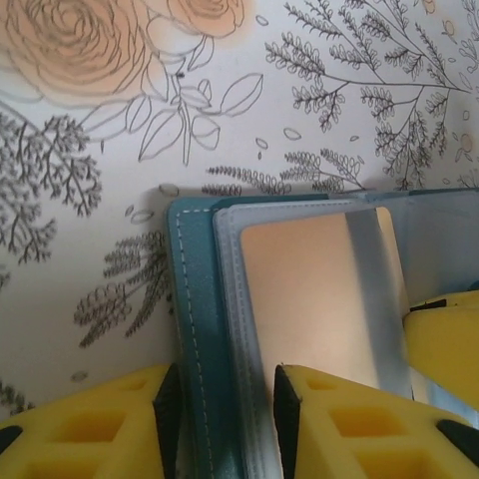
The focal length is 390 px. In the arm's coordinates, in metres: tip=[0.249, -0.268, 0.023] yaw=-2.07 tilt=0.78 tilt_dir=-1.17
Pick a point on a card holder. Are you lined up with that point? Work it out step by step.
Card holder: at (196, 299)
Going straight down, the gripper lands at: (228, 382)
Offset right in the image: about -0.009 m
Offset up in the image: about 0.020 m
Image right, in the arm's axes = (cos(yaw), sin(yaw)) = (cos(-2.07), sin(-2.07)) = (-0.479, -0.878)
Image up, in the arm's axes = (-sin(yaw), cos(yaw)) = (0.878, -0.479)
Move = offset right * image right + offset up * image up = -0.009 * (-0.479, -0.878) + 0.020 * (0.878, -0.479) = (0.022, -0.002) m
New position = tip + move = (0.249, -0.268) + (0.022, -0.002) = (0.271, -0.270) m
Length of the move = sqrt(0.022^2 + (-0.002)^2) = 0.022 m
Lined up (within 0.02 m)? 0.022 >= 0.02, so no
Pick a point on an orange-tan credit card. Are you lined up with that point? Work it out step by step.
Orange-tan credit card: at (317, 299)
Going straight down, the gripper lands at: (228, 382)
Offset right in the image: about 0.027 m
Offset up in the image: about 0.019 m
Image right, in the arm's axes = (cos(yaw), sin(yaw)) = (cos(-2.07), sin(-2.07)) = (-0.479, -0.878)
Image up, in the arm's axes = (-sin(yaw), cos(yaw)) = (0.878, -0.479)
Move = offset right * image right + offset up * image up = 0.027 * (-0.479, -0.878) + 0.019 * (0.878, -0.479) = (0.004, -0.033) m
New position = tip + move = (0.249, -0.268) + (0.004, -0.033) = (0.253, -0.301) m
Length of the move = sqrt(0.004^2 + (-0.033)^2) = 0.033 m
Lined up (within 0.02 m)? 0.033 >= 0.02, so no
